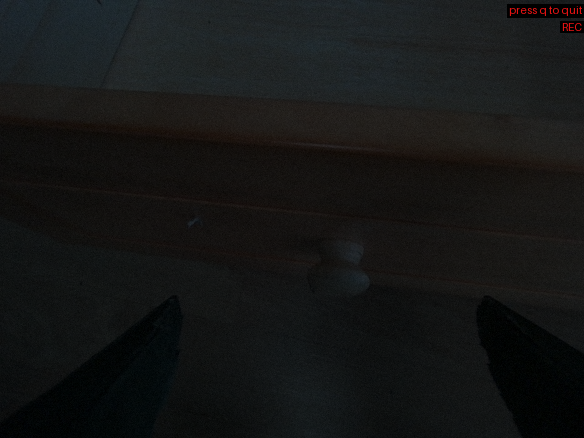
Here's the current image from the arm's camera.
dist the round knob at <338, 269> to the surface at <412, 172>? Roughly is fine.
Roughly 57 millimetres

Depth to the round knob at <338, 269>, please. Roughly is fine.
Roughly 135 millimetres

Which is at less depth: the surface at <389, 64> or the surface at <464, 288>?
The surface at <464, 288>

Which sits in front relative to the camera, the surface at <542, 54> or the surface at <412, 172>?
The surface at <412, 172>

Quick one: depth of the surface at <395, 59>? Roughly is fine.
Roughly 225 millimetres

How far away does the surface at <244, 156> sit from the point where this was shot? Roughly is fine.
Roughly 95 millimetres

